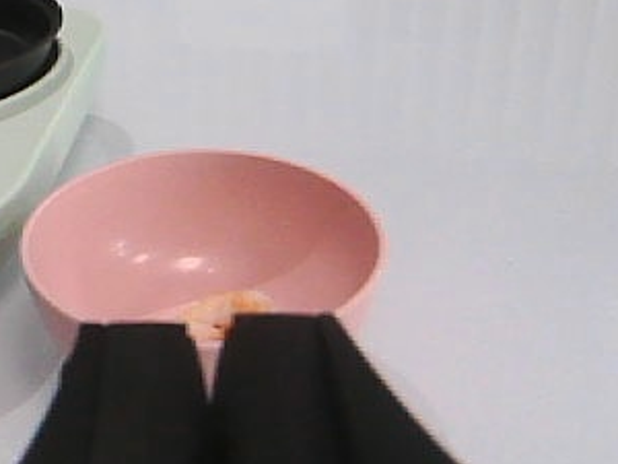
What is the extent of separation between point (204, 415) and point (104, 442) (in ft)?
0.042

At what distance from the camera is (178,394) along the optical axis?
0.324 ft

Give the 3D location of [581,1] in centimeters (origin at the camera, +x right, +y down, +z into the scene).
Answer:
(20.6, -17.6, 79.0)

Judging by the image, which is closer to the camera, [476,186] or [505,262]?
[505,262]

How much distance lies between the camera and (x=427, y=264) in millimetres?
471

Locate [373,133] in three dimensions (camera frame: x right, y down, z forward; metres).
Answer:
(0.037, -0.056, 0.584)

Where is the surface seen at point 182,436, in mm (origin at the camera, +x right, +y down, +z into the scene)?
(-11, 18, 93)

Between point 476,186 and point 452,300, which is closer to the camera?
point 452,300

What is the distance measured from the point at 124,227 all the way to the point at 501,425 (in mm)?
160

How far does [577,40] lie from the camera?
0.723 meters

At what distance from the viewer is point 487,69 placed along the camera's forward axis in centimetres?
67.1

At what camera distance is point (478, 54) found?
2.282 ft

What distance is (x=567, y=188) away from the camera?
21.27 inches

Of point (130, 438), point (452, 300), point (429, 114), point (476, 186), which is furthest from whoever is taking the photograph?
point (429, 114)

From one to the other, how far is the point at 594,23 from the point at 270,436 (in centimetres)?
71.0

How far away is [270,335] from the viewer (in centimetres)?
11.1

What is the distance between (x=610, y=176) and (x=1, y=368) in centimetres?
33.0

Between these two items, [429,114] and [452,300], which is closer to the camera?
[452,300]

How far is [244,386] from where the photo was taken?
0.334 ft

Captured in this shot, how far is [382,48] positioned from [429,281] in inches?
10.94

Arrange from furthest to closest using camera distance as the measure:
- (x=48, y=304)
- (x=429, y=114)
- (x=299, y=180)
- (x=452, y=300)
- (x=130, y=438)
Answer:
(x=429, y=114) → (x=452, y=300) → (x=299, y=180) → (x=48, y=304) → (x=130, y=438)

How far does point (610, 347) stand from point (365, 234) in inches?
4.49

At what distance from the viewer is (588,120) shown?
24.12 inches
